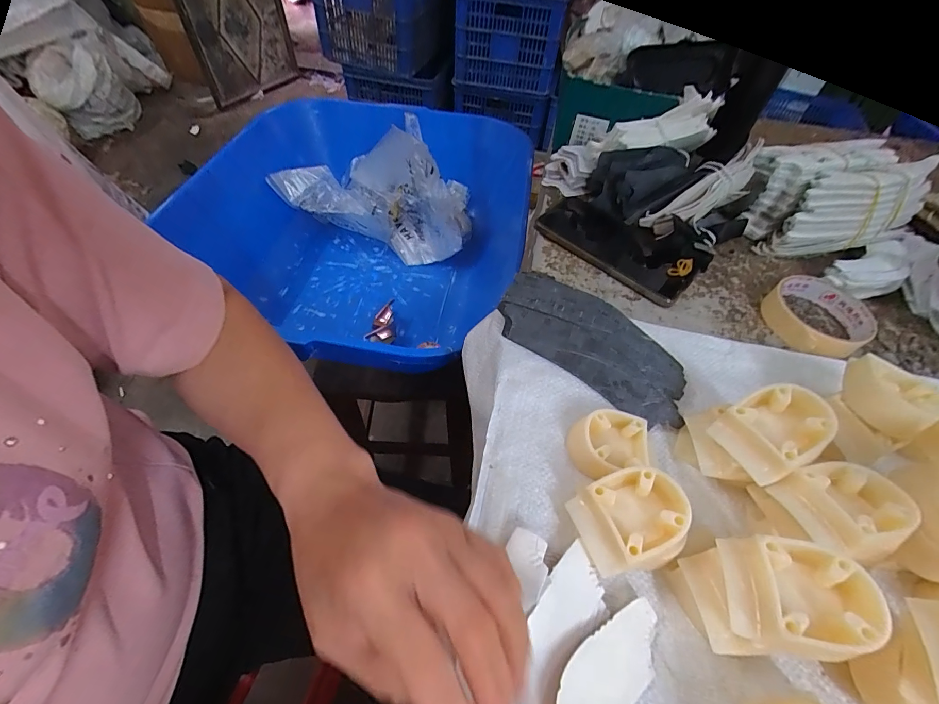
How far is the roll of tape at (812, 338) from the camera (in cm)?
37.2
